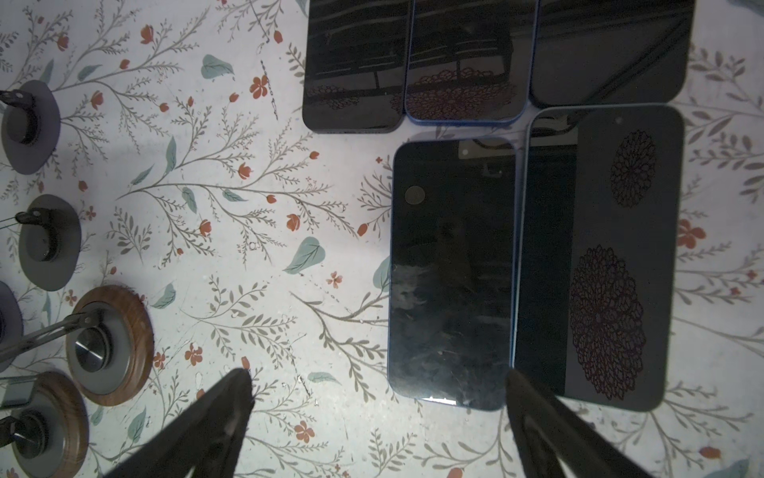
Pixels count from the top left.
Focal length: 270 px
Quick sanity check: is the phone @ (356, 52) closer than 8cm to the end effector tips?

No

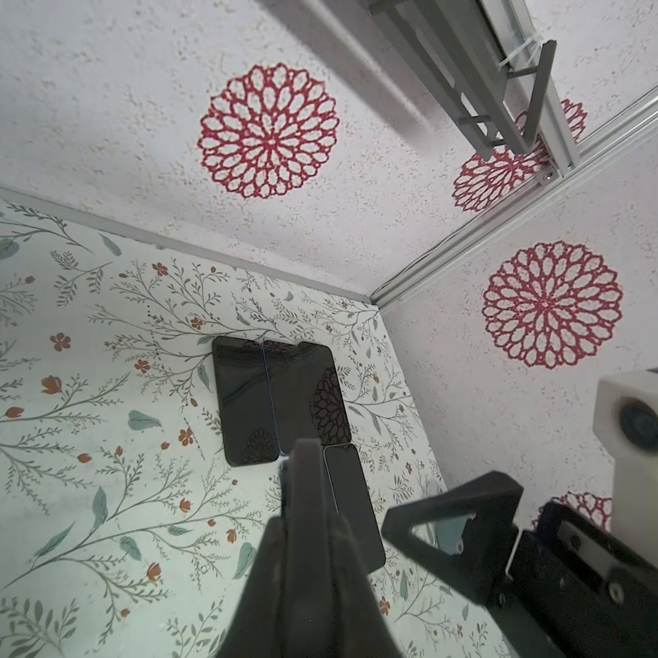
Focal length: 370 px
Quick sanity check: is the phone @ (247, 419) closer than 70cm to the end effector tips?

Yes

